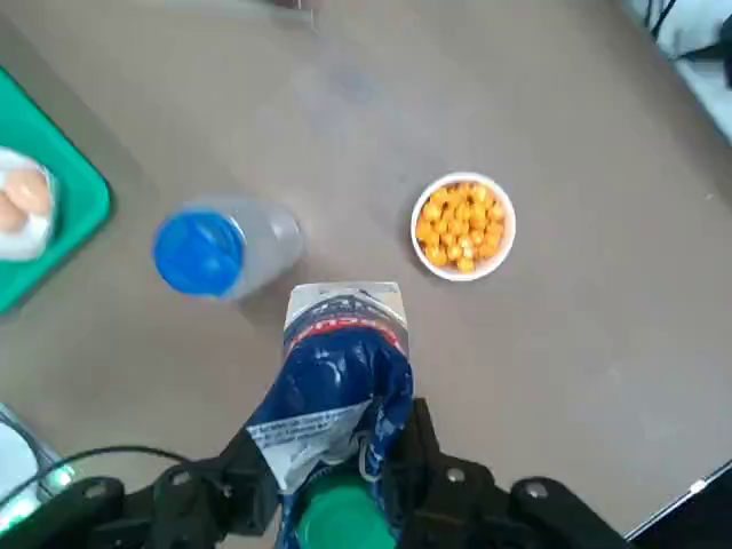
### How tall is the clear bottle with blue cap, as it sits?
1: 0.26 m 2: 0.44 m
1

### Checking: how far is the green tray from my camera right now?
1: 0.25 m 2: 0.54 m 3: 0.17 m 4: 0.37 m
2

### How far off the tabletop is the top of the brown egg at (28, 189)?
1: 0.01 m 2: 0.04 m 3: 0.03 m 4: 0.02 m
2

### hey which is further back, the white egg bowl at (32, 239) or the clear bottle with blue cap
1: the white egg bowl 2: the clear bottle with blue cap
1

